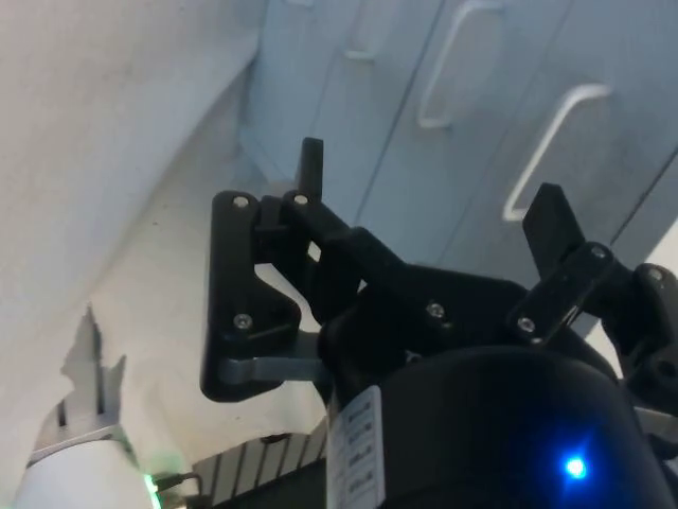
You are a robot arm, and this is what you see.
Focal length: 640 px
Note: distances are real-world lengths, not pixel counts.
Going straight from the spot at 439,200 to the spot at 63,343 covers 0.408 m.
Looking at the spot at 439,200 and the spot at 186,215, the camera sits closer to the spot at 439,200.
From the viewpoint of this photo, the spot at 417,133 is 0.370 m away.
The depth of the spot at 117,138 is 0.486 m.
